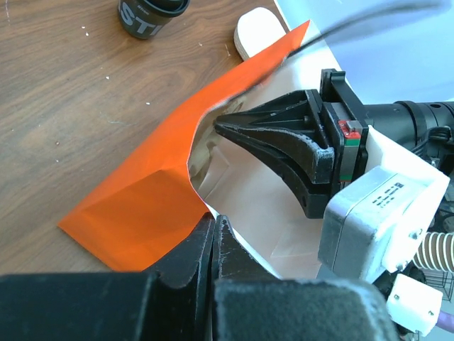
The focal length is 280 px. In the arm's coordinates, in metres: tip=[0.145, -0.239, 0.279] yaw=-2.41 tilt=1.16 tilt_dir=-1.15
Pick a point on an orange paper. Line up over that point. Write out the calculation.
Orange paper: pixel (123, 239)
Where the gripper would land: (105, 227)
Offset right in the picture: about -0.010 m (measured in the arm's xy plane; from this camera angle, the point appears right of the landing spot)
Offset up in the picture: about -0.014 m
Picture right, in the arm's axes = (cos(yaw), sin(yaw)) = (cos(-2.41), sin(-2.41)) = (-0.744, -0.668)
Picture up, in the arm's axes = (-sin(yaw), cos(yaw)) = (0.668, -0.744)
Move = offset right * picture right + offset up * picture up = -0.010 * (-0.744, -0.668) + (-0.014) * (0.668, -0.744) = (-0.002, 0.017) m
New position = tip + move = (0.145, -0.239) + (-0.002, 0.017) = (0.143, -0.222) m
Length of the move = sqrt((-0.002)^2 + 0.017^2) = 0.017 m
Lined up before moving (within 0.02 m)? 0.017 < 0.02, so yes
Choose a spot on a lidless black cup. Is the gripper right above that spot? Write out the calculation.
Lidless black cup: pixel (142, 17)
Where the gripper would land: (105, 227)
Offset right in the picture: about 0.006 m
Offset up in the picture: about 0.277 m
Picture right, in the arm's axes = (cos(yaw), sin(yaw)) = (cos(-2.41), sin(-2.41)) = (-0.744, -0.668)
Picture up, in the arm's axes = (-sin(yaw), cos(yaw)) = (0.668, -0.744)
Move = offset right * picture right + offset up * picture up = 0.006 * (-0.744, -0.668) + 0.277 * (0.668, -0.744) = (0.181, -0.210) m
New position = tip + move = (0.145, -0.239) + (0.181, -0.210) = (0.326, -0.449) m
Length of the move = sqrt(0.181^2 + (-0.210)^2) = 0.277 m
Lined up (within 0.02 m)? 0.277 >= 0.02, so no
